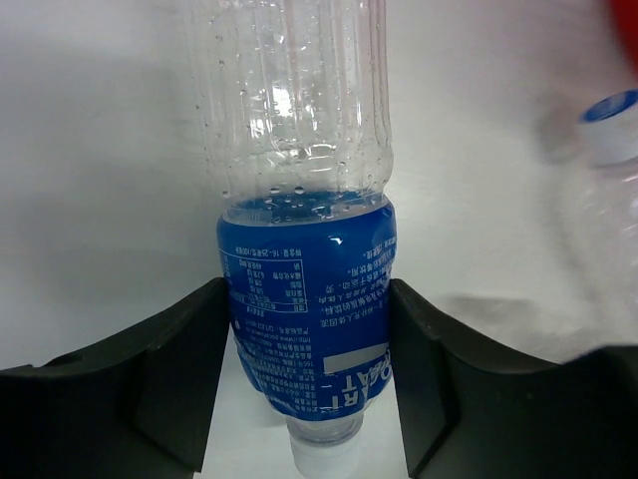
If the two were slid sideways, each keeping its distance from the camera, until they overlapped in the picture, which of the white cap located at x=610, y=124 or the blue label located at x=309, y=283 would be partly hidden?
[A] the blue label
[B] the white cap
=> [B] the white cap
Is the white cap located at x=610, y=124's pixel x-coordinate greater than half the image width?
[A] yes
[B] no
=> [A] yes
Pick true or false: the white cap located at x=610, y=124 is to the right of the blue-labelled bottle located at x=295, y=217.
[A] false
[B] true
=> [B] true
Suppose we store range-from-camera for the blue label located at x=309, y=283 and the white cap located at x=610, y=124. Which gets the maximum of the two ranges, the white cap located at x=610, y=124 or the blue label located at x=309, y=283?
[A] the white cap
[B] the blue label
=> [A] the white cap
